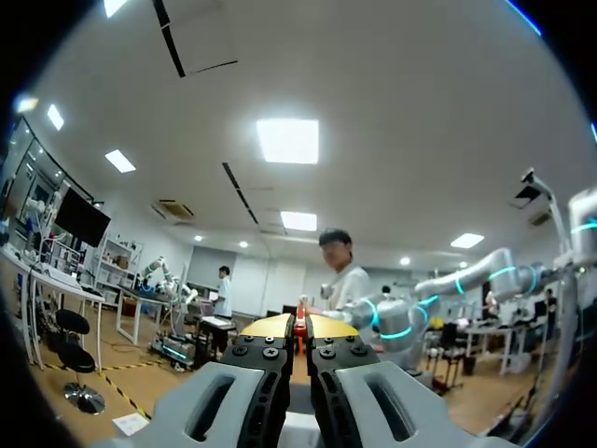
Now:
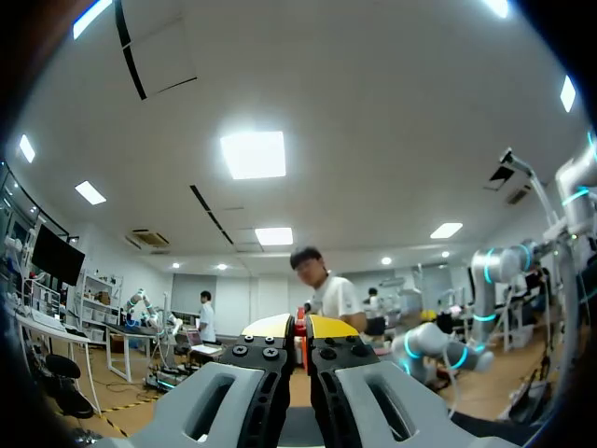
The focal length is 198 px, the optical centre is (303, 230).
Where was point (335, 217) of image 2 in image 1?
[360, 211]
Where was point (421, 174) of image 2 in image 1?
[449, 179]
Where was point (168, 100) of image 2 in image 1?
[206, 80]
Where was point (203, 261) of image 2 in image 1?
[226, 237]
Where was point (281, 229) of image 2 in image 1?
[306, 214]
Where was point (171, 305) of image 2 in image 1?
[187, 276]
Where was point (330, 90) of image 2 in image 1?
[367, 86]
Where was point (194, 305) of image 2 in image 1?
[211, 279]
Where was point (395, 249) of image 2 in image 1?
[415, 251]
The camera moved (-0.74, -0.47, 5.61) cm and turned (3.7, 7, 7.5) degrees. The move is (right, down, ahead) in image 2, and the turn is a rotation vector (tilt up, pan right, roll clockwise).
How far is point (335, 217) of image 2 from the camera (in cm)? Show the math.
Match in image 1: (360, 211)
Lens distortion: small
With the camera's turn undone = (360, 211) rotated by (-3.7, -7, -7.5) degrees = (332, 219)
Disparity in x = 332 - 335 = -3 px, too small to triangulate
Depth by eye ≈ 300.0 cm
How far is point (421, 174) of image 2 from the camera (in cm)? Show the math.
Match in image 1: (449, 179)
Lens distortion: too large to triangulate
Depth by eye ≈ 209.8 cm
